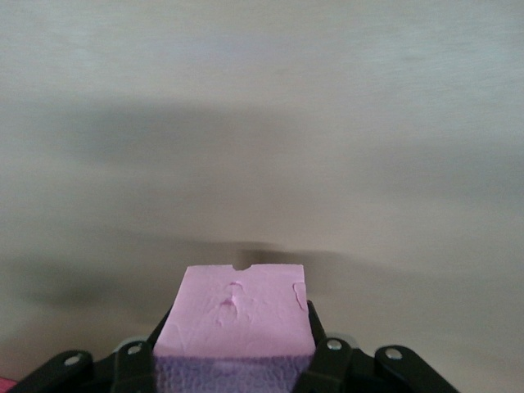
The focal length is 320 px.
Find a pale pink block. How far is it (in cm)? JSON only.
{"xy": [230, 313], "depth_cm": 12.7}
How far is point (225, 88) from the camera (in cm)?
17.5
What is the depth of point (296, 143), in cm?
18.1
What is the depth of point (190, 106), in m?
0.180
